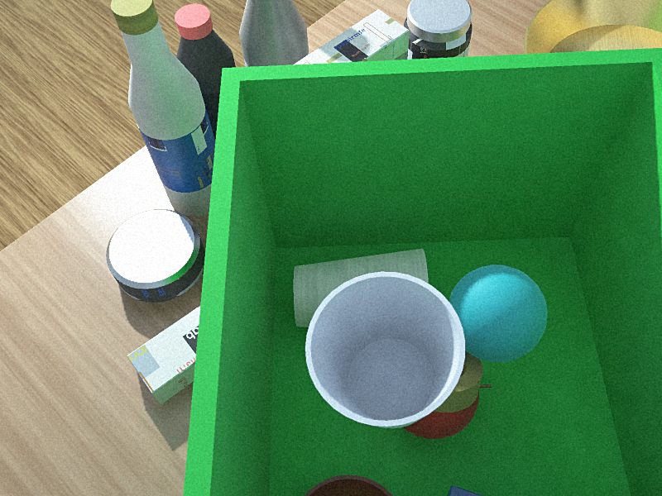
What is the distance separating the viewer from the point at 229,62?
24.31 inches

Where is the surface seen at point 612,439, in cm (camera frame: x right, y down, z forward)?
(22.2, 15.1, 54.1)

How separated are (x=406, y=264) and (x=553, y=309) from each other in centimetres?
14.9

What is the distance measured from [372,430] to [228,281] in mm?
225

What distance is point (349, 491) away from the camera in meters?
0.520

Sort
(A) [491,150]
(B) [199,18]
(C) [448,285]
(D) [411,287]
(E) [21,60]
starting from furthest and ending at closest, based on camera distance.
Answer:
1. (E) [21,60]
2. (C) [448,285]
3. (B) [199,18]
4. (A) [491,150]
5. (D) [411,287]

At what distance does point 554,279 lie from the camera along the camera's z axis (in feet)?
2.027

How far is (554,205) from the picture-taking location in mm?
596

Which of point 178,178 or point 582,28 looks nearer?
point 178,178

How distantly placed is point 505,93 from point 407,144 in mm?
83

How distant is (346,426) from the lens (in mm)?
556

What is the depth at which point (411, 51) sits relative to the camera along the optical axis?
0.657 metres

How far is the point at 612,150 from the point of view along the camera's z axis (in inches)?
20.81

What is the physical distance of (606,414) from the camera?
552mm

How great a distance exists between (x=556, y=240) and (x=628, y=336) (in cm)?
14.7

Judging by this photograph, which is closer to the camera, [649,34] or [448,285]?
[448,285]

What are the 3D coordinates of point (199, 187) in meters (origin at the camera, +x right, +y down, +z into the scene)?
(-0.123, -0.056, 0.638)
